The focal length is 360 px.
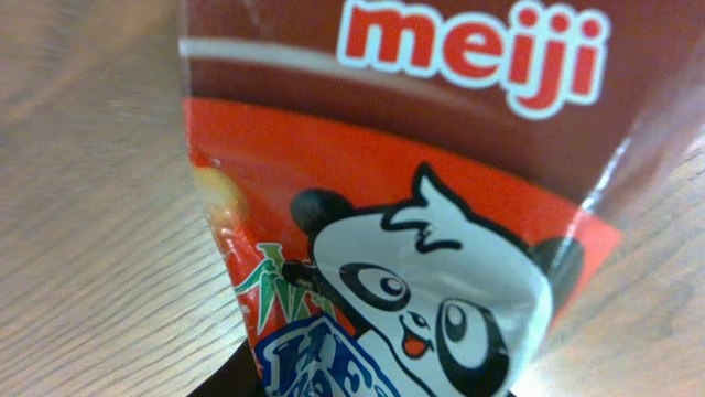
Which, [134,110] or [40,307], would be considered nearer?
[134,110]

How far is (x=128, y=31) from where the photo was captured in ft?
0.302

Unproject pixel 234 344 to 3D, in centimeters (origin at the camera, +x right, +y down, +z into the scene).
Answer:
(-4.2, 5.4, 13.0)

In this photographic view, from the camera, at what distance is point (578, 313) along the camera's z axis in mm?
130

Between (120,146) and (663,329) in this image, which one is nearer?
(120,146)

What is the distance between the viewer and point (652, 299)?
12.8 cm

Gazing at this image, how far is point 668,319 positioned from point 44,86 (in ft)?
0.716

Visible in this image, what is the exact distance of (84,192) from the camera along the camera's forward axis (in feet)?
0.353

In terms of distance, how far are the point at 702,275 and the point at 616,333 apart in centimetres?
3.5

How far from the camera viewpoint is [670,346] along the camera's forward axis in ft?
0.449

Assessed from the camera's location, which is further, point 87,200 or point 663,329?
point 663,329

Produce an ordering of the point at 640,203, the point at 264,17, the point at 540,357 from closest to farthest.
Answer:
the point at 264,17 → the point at 640,203 → the point at 540,357

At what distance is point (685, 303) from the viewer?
0.425 ft

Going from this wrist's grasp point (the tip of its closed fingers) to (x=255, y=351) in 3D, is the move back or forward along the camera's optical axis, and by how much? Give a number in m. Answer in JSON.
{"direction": "back", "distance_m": 0.030}

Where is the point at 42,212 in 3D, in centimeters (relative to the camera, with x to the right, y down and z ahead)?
(-9.5, 0.5, 11.0)

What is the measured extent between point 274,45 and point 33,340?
0.135 metres

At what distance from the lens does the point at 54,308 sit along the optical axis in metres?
0.123

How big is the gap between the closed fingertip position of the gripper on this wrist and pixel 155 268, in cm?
6.9

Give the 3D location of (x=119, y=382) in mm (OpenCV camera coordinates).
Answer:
(-88, 71, 136)

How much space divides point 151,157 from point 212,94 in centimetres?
2.7

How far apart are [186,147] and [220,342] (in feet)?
0.238

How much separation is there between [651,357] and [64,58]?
22.3 cm

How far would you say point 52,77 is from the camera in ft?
0.314

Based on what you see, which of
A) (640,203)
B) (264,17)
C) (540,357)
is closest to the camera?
(264,17)

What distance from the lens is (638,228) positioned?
0.118 metres

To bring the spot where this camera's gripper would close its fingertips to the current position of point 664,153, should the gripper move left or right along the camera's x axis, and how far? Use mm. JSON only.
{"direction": "right", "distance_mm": 97}

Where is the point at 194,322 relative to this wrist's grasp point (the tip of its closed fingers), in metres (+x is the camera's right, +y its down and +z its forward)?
(-0.055, 0.010, 0.031)
